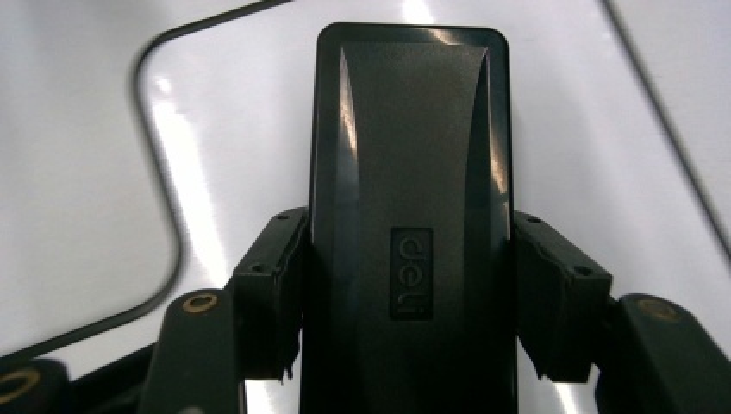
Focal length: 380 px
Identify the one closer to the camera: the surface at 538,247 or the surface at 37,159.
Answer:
The surface at 538,247.
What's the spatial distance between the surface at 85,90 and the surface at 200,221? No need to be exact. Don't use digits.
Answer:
Six centimetres.
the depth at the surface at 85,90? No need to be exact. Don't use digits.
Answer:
Twelve centimetres.
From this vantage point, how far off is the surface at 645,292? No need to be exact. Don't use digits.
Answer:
Twelve centimetres.
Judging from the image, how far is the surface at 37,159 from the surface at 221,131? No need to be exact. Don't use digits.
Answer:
Six centimetres.
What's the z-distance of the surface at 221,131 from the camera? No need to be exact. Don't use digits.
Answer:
Twelve centimetres.
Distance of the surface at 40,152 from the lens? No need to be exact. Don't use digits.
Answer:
Twelve centimetres.
